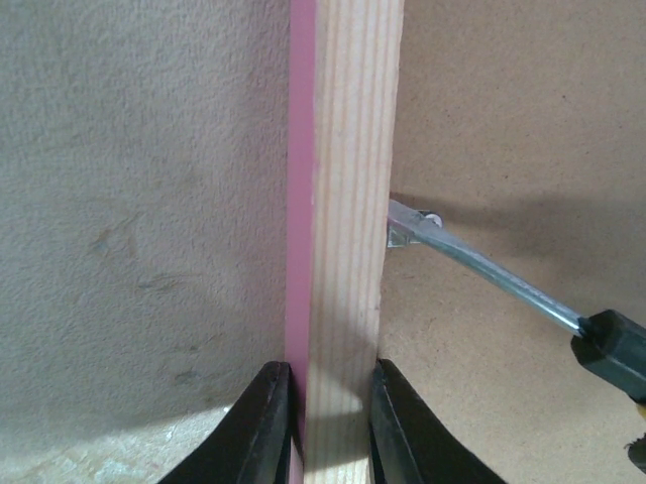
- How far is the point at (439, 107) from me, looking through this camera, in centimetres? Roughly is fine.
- About 8 centimetres.
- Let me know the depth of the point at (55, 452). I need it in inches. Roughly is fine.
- About 3 inches.
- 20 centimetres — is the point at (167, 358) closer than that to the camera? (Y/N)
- Y.
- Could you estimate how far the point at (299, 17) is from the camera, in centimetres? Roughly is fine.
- About 7 centimetres.
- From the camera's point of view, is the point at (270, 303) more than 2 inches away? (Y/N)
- Y.
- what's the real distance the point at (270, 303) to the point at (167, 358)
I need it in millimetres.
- About 26 millimetres.
